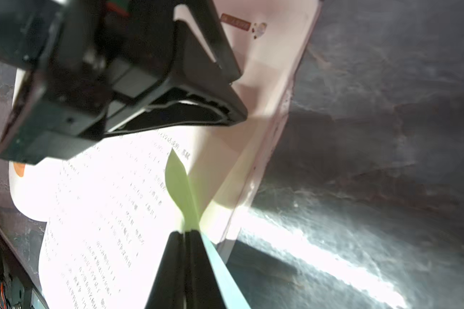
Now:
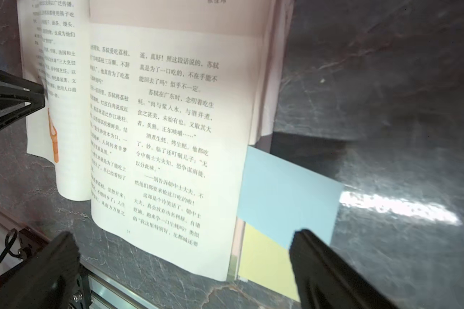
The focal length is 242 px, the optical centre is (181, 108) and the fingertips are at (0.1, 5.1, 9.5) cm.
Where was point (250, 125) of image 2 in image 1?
[219, 227]
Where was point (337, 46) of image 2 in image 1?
[318, 178]
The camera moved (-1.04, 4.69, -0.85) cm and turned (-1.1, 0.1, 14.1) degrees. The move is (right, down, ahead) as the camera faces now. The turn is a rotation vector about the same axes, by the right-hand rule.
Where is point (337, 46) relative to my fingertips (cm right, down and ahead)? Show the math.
In image 1: (318, 178)
Lens distortion: small, but non-square pixels can throw off triangulation
Depth by eye ≈ 13.9 cm
Right of the camera ≈ 9.0 cm
Down from the camera ≈ -3.3 cm
From the fingertips = (right, down, depth) − fingertips = (9.0, -3.3, 13.9) − (0.1, 5.1, 9.5) = (8.9, -8.4, 4.4) cm
If I closed now, would that point be between the fingertips? no
